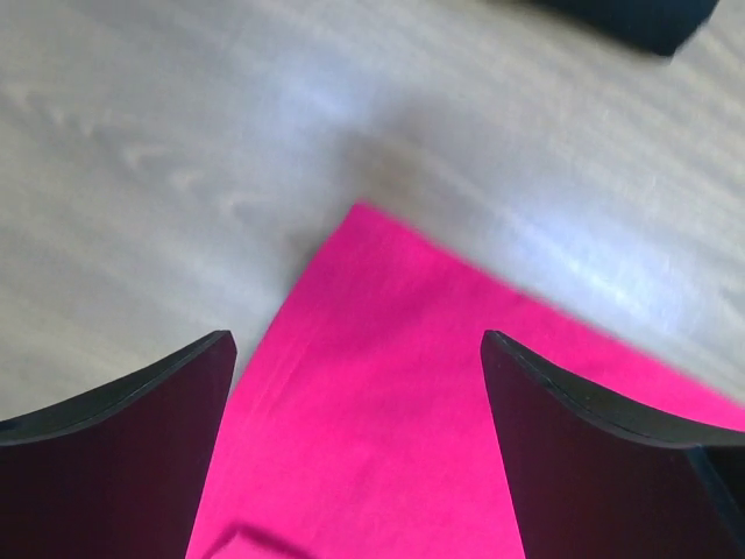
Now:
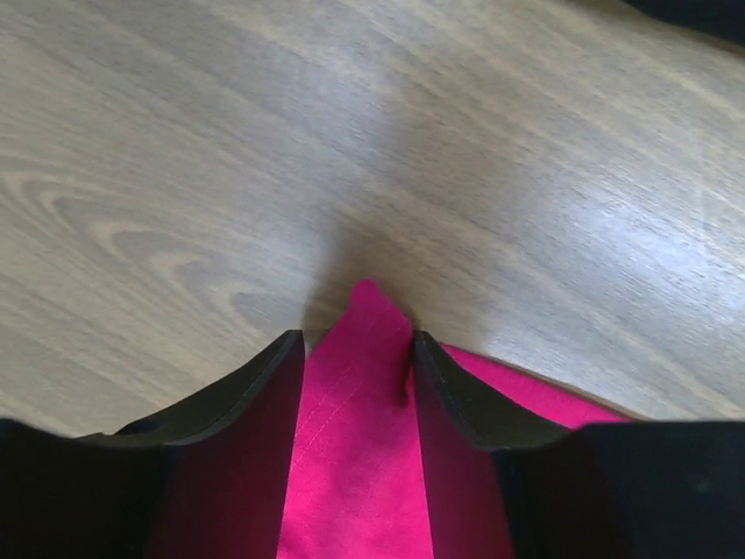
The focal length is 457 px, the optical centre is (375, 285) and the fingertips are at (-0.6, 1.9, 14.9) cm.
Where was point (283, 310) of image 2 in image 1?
[281, 215]
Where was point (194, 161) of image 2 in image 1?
[211, 97]
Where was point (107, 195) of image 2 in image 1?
[138, 124]
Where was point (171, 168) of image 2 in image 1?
[192, 102]
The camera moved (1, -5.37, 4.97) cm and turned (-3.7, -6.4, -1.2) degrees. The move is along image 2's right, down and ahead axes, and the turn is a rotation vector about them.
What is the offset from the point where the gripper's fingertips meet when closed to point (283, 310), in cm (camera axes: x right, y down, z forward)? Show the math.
In image 1: (281, 215)
Lens distortion: small
With the camera's turn undone = (281, 215) rotated by (3.7, 6.4, 1.2) degrees = (334, 184)
Shift in y = 184 - 310 = -126 px
Pixels from centre = 184 - 285 = -101 px
Depth = (focal length * move down - pixels from centre * move ahead) / shift = (457 * (-5.37) - (-101) * 4.97) / (-126) = (-2454.09 - (-501.97)) / (-126) = -1952.12 / (-126) = 15.5 cm
Right of the camera = (x - centre x) * depth / focal length = (283 - 375) * 15.5 / 457 = -3.1 cm
Down from the camera = (y - centre y) * depth / focal length = (310 - 285) * 15.5 / 457 = 0.8 cm
From the fingertips = (right, down, depth) - fingertips = (-3.1, 0.8, 15.5) - (-0.6, 1.9, 14.9) = (-2.5, -1.1, 0.6) cm
Between the fingers? maybe
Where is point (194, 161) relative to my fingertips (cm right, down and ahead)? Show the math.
In image 1: (211, 97)
Lens distortion: small
With the camera's turn undone = (211, 97) rotated by (3.7, 6.4, 1.2) degrees = (267, 65)
Shift in y = 65 - 161 = -96 px
Pixels from centre = 65 - 285 = -220 px
Depth = (focal length * move down - pixels from centre * move ahead) / shift = (457 * (-5.37) - (-220) * 4.97) / (-96) = (-2454.09 - (-1093.4)) / (-96) = -1360.69 / (-96) = 14.2 cm
Right of the camera = (x - centre x) * depth / focal length = (194 - 375) * 14.2 / 457 = -5.6 cm
Down from the camera = (y - centre y) * depth / focal length = (161 - 285) * 14.2 / 457 = -3.9 cm
From the fingertips = (right, down, depth) - fingertips = (-5.6, -3.9, 14.2) - (-0.6, 1.9, 14.9) = (-5.0, -5.8, -0.7) cm
Between the fingers? no
